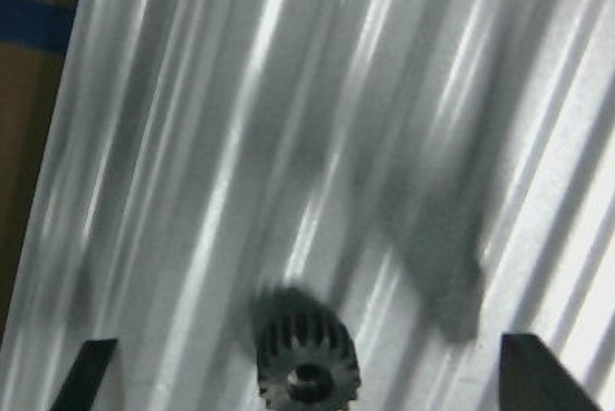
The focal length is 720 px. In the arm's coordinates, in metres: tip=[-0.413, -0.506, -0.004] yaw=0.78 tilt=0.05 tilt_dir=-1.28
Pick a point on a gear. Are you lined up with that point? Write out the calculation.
Gear: at (307, 362)
Spot straight below the gripper: (307, 362)
Error right in the picture ≈ 0.001 m
Error up in the picture ≈ 0.006 m
Picture right, in the arm's axes = (cos(yaw), sin(yaw)) = (cos(0.78), sin(0.78)) = (0.711, 0.703)
Picture up, in the arm's axes = (-sin(yaw), cos(yaw)) = (-0.703, 0.711)
Move = error right · picture right + error up · picture up = 0.001 · (0.711, 0.703) + 0.006 · (-0.703, 0.711) = (-0.004, 0.005) m
New position = tip + move = (-0.413, -0.506) + (-0.004, 0.005) = (-0.417, -0.501) m
Length of the move = √((-0.004)² + 0.005²) = 0.006 m
Lined up (within 0.02 m)? 0.006 < 0.02, so yes
